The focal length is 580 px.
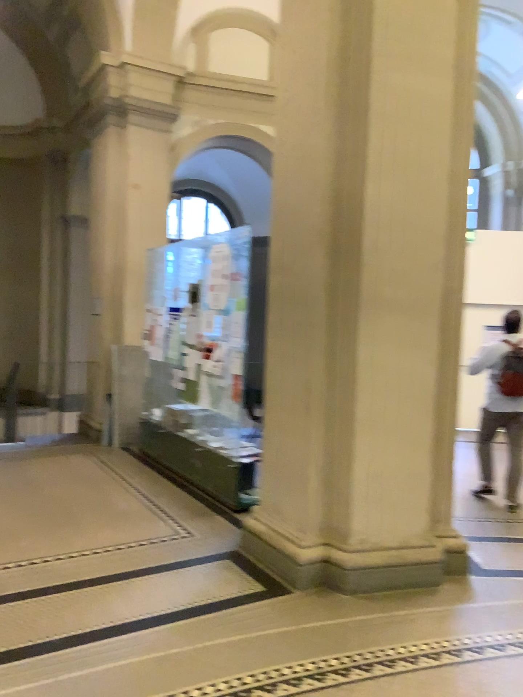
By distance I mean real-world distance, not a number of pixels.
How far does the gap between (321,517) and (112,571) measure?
1.33 meters

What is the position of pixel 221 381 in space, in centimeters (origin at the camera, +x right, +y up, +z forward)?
(-34, -34, 492)

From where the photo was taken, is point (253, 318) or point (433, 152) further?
point (253, 318)

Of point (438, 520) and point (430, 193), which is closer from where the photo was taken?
point (430, 193)

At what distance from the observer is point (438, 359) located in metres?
3.85

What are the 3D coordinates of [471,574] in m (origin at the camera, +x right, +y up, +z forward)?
(1.38, -1.53, 3.80)

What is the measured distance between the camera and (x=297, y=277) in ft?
11.8

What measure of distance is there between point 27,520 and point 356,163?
3.45 meters

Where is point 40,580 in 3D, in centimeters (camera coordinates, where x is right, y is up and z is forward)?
(-129, -141, 343)

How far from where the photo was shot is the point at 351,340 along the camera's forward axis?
3537mm

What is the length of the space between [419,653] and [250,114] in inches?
135

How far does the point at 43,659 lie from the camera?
2.68 metres

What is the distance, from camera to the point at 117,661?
106 inches

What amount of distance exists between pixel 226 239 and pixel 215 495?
7.08 feet

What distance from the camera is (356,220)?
3.51m

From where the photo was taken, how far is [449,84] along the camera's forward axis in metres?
3.75

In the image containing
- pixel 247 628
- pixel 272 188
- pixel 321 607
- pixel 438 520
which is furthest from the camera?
pixel 438 520

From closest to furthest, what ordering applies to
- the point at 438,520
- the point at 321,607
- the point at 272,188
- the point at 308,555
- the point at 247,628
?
the point at 247,628 → the point at 321,607 → the point at 308,555 → the point at 272,188 → the point at 438,520

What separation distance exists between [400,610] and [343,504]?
0.66 m

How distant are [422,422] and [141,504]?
240cm

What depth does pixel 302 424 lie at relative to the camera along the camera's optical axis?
3.61 meters

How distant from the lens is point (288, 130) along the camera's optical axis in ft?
11.8

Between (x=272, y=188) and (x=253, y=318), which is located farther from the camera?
(x=253, y=318)
